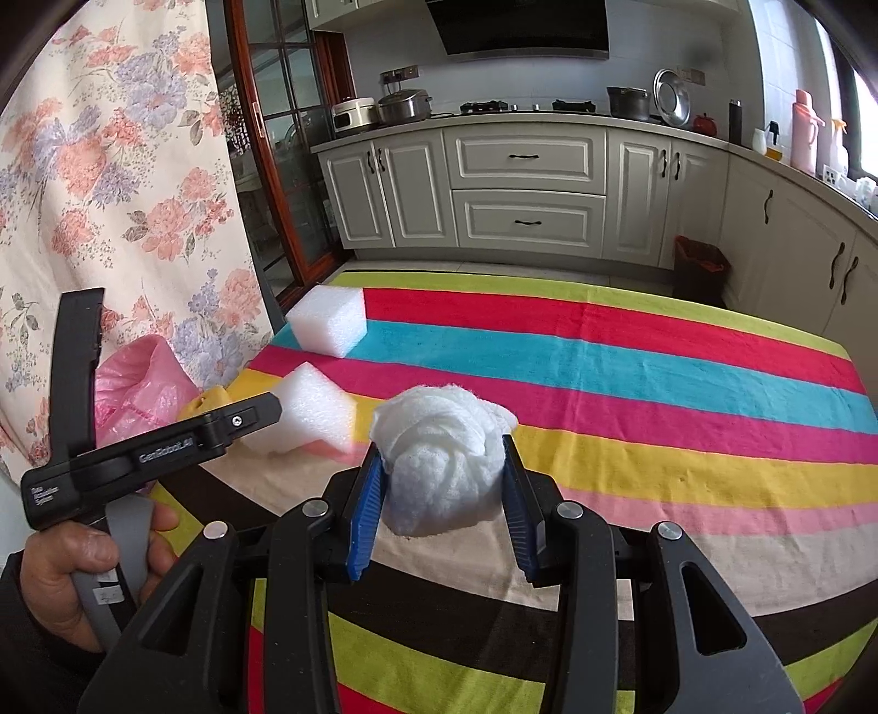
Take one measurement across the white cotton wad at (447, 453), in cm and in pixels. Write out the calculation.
True size ≈ 4.9 cm
Endpoints: (437, 386), (459, 529)
Size in the image = √((459 − 437)² + (529 − 386)²) = 145 px
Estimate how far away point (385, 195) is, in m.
1.639
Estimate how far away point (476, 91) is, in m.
1.499
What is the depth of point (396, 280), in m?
0.447
